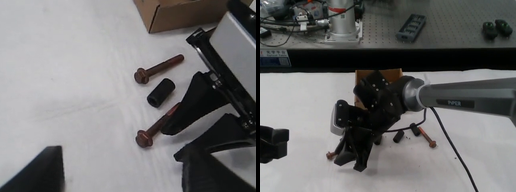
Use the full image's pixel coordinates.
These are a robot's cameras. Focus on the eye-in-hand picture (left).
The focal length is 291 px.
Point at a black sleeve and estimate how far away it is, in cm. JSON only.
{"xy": [161, 91], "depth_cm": 32.9}
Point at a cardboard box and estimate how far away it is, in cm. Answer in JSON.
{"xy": [158, 7], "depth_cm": 35.5}
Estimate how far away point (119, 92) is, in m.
0.340
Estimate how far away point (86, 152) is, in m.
0.298
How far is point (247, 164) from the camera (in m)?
0.314
